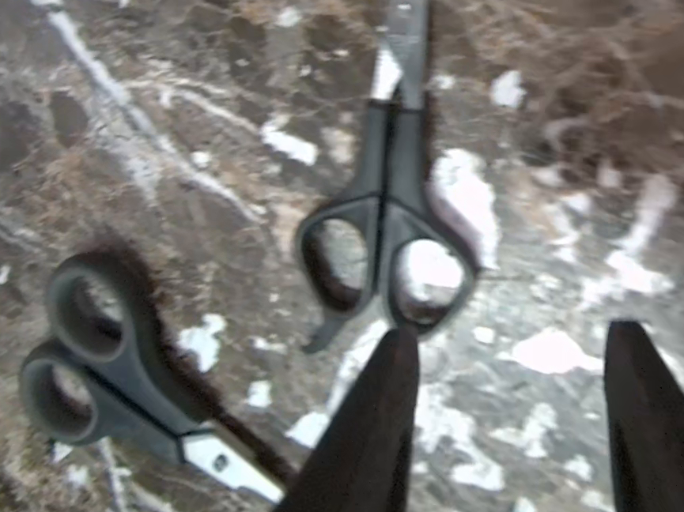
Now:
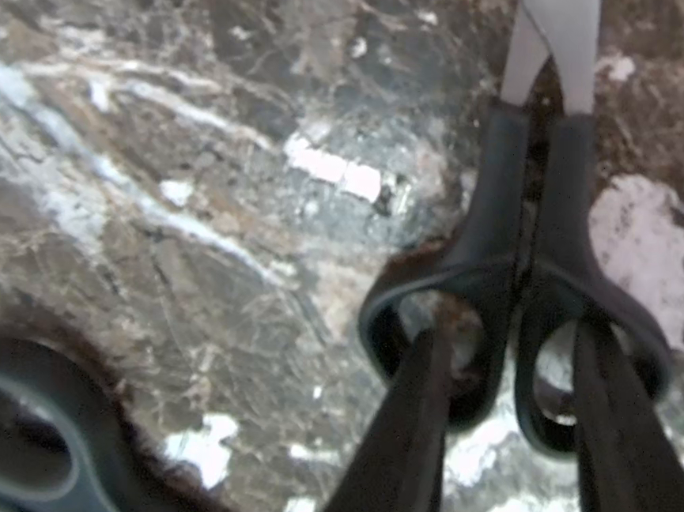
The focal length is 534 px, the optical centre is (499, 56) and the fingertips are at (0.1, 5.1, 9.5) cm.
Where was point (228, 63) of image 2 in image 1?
[235, 80]
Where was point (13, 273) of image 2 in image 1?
[104, 212]
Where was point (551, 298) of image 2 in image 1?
[397, 224]
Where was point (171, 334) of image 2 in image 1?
[190, 255]
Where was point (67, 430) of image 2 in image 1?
[122, 312]
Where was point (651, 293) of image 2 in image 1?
[471, 228]
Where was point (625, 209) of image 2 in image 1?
[453, 170]
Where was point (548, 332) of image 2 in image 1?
[399, 247]
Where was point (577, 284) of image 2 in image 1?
[411, 214]
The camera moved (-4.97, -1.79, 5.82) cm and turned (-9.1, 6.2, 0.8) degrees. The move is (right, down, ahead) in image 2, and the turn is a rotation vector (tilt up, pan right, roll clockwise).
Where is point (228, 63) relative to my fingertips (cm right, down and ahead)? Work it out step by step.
In image 1: (235, 80)
Lens distortion: small
With the camera's turn undone = (235, 80) rotated by (9.1, -6.2, -0.8) degrees = (157, -2)
Disparity in x = 157 - 228 = -71 px
Pixels from centre = 157 - 499 = -342 px
Depth = (focal length · move right - pixels from centre · move ahead) / disparity = (534 · (-4.97) - (-342) · 5.82) / (-71) = (-2653.98 - (-1990.44)) / (-71) = -663.54 / (-71) = 9.3 cm
Right of the camera = (x - centre x) · depth / focal length = (228 - 499) · 9.3 / 534 = -4.7 cm
Down from the camera = (y - centre y) · depth / focal length = (63 - 56) · 9.3 / 534 = 0.1 cm
From the fingertips = (right, down, depth) - fingertips = (-4.7, 0.1, 9.3) - (0.1, 5.1, 9.5) = (-4.8, -5.0, -0.2) cm
Would the fingertips close on that exact spot? no
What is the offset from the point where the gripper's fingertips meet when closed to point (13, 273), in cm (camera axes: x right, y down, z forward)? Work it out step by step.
In image 1: (104, 212)
Lens distortion: small
With the camera's turn undone = (104, 212) rotated by (9.1, -6.2, -0.8) degrees = (25, 139)
Disparity in y = 139 - 273 = -134 px
Pixels from centre = 139 - 56 = 83 px
Depth = (focal length · move down - pixels from centre · move ahead) / disparity = (534 · (-1.79) - 83 · 5.82) / (-134) = (-955.86 - 483.06) / (-134) = -1438.92 / (-134) = 10.7 cm
Right of the camera ≈ -9.8 cm
Down from the camera ≈ 4.1 cm
From the fingertips = (right, down, depth) - fingertips = (-9.8, 4.1, 10.7) - (0.1, 5.1, 9.5) = (-9.9, -1.0, 1.2) cm
Would the fingertips close on that exact spot? no
